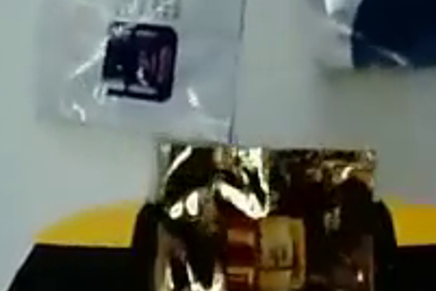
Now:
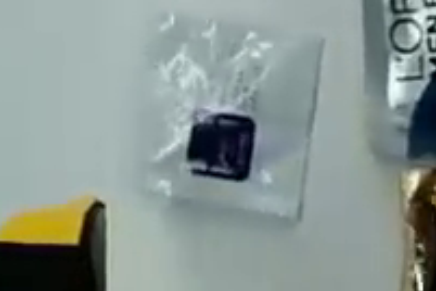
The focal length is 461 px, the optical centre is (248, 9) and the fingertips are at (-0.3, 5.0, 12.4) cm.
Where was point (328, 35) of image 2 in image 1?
out of view
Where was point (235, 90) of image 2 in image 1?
out of view
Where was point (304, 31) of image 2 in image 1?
out of view
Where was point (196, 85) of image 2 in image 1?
out of view
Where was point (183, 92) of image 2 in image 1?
[98, 4]
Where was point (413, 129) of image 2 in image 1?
[355, 37]
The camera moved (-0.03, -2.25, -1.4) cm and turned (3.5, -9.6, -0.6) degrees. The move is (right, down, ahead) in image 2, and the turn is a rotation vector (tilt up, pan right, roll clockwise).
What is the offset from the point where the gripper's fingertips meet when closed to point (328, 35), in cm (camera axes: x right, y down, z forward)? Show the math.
Same point in image 1: out of view, so can't triangulate
Depth by eye ≈ 15.9 cm
Right of the camera = (x - centre x) × depth / focal length = (328 - 248) × 15.9 / 461 = 2.8 cm
Down from the camera = (y - centre y) × depth / focal length = (35 - 9) × 15.9 / 461 = 0.9 cm
From the fingertips = (right, down, depth) - fingertips = (2.8, 0.9, 15.9) - (-0.3, 5.0, 12.4) = (3.1, -4.1, 3.5) cm
Between the fingers? no
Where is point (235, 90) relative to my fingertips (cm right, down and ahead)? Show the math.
Same point in image 1: out of view, so can't triangulate
Depth by eye ≈ 15.8 cm
Right of the camera = (x - centre x) × depth / focal length = (235 - 248) × 15.8 / 461 = -0.4 cm
Down from the camera = (y - centre y) × depth / focal length = (90 - 9) × 15.8 / 461 = 2.8 cm
From the fingertips = (right, down, depth) - fingertips = (-0.4, 2.8, 15.8) - (-0.3, 5.0, 12.4) = (-0.1, -2.2, 3.4) cm
Between the fingers? no
